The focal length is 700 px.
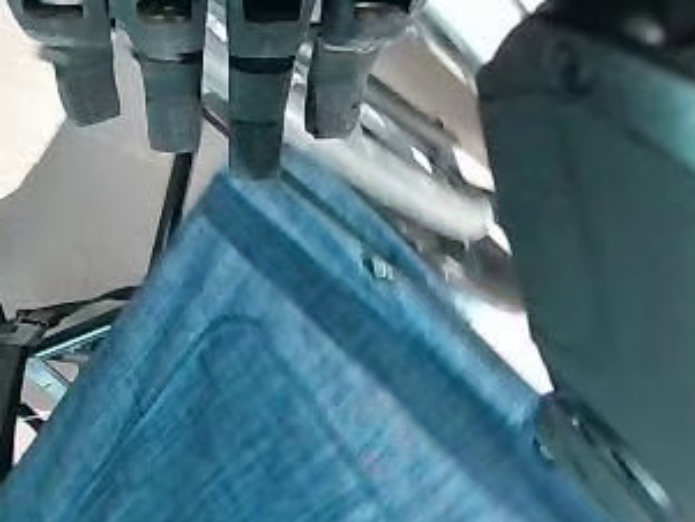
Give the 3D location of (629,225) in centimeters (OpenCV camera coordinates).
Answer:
(2.7, -0.4, 7.4)

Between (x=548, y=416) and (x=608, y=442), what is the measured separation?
0.054 feet

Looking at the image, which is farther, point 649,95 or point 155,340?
point 155,340

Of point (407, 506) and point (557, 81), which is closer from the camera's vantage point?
point (557, 81)

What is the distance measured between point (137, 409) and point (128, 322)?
2.54 inches

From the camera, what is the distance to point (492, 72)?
8.0cm

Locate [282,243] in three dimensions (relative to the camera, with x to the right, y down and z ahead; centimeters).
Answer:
(-4.0, -1.1, 42.5)

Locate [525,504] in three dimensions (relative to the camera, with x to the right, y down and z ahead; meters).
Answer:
(0.076, 0.106, 0.329)

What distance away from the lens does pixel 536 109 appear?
0.076 metres

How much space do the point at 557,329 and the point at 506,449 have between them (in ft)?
0.851

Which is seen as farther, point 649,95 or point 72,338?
point 72,338

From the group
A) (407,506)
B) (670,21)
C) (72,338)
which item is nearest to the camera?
(670,21)

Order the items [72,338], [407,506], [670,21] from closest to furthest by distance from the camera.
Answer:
[670,21] < [407,506] < [72,338]

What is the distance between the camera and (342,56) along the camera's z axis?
141 mm

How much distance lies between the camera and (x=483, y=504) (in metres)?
0.334

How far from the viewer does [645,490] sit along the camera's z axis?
104 mm

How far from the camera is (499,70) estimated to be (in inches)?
3.11

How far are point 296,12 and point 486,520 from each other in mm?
275

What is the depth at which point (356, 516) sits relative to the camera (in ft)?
1.155

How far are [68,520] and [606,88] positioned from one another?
468 mm

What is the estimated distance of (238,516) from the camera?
1.251 ft

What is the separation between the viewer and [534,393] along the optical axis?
0.344m

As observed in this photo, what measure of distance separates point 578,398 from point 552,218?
0.032 m
